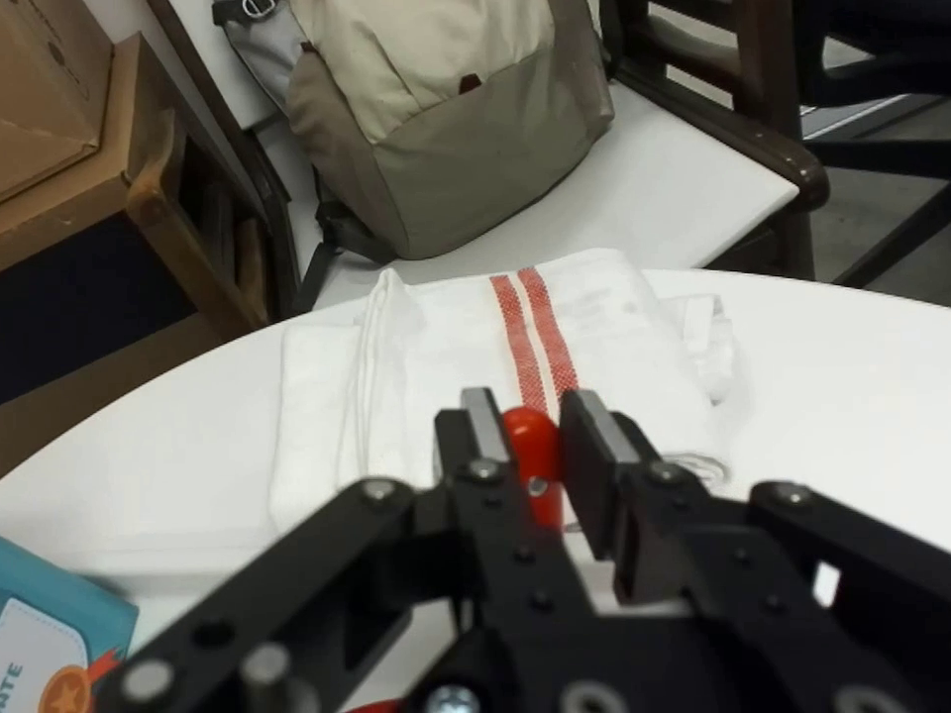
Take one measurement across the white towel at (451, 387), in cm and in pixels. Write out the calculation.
Actual size ≈ 20.4 cm
Edges: (281, 405), (732, 358)
Size in the image = √((732 - 281)² + (405 - 358)²) = 453 px
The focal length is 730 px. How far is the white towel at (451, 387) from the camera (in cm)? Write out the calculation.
Depth = focal length × actual size / size in the image = 730 × 20.4 / 453 = 32.9 cm
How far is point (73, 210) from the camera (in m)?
0.699
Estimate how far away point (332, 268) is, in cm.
80.5
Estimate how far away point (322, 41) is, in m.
0.704
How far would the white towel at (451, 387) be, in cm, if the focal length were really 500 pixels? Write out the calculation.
Depth = focal length × actual size / size in the image = 500 × 20.4 / 453 = 22.5 cm
